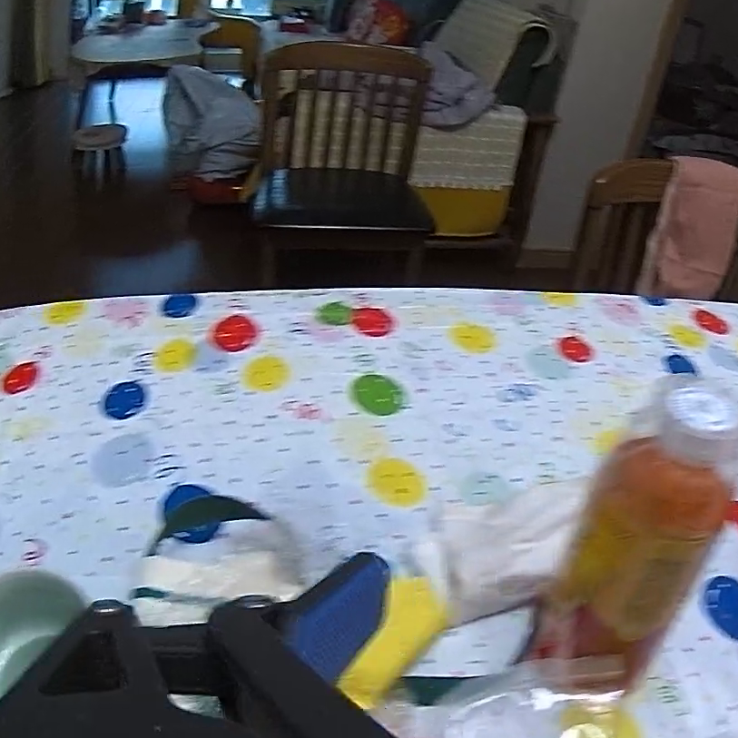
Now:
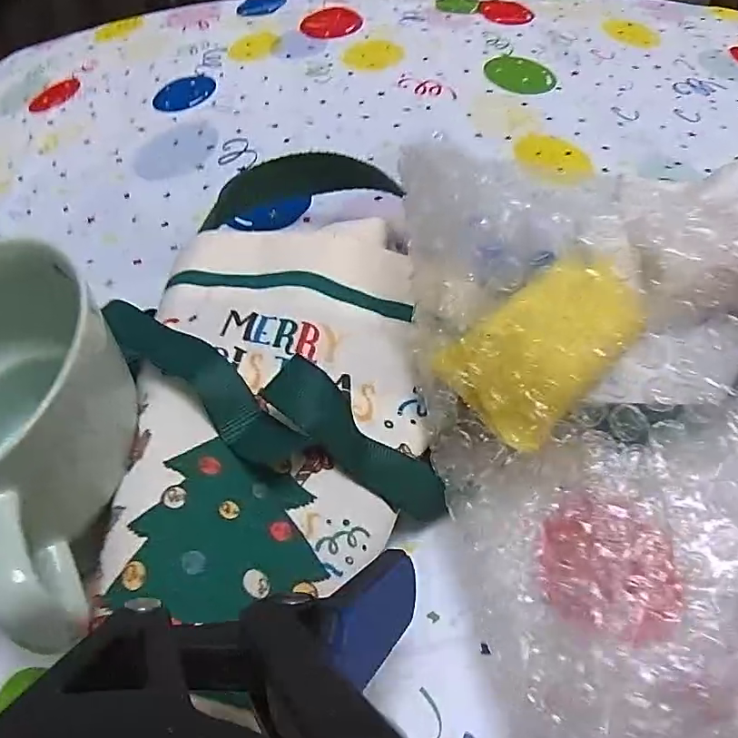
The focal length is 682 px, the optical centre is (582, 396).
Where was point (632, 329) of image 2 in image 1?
[439, 624]
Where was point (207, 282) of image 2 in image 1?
[161, 597]
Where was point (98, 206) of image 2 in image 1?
[70, 504]
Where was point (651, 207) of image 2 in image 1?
[458, 534]
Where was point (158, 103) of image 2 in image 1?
[104, 408]
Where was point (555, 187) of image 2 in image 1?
[396, 507]
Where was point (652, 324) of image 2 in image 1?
[454, 619]
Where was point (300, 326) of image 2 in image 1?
hidden
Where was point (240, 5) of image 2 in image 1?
[163, 304]
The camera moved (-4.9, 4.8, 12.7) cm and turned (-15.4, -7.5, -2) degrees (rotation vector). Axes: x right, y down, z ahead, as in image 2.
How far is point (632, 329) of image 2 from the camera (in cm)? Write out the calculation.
Match in image 1: (439, 624)
Lens distortion: too large to triangulate
Estimated depth ≈ 24.3 cm
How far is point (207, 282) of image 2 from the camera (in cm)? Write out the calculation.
Match in image 1: (161, 597)
Lens distortion: too large to triangulate
Estimated depth ≈ 19.2 cm
